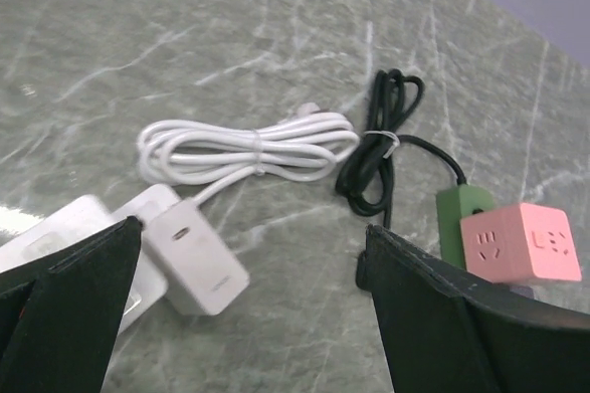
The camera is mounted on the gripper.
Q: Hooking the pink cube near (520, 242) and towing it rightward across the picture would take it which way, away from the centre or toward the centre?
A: Away from the centre.
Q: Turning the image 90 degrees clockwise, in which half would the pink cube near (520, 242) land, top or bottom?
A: Bottom.
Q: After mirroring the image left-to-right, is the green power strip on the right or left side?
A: Left.
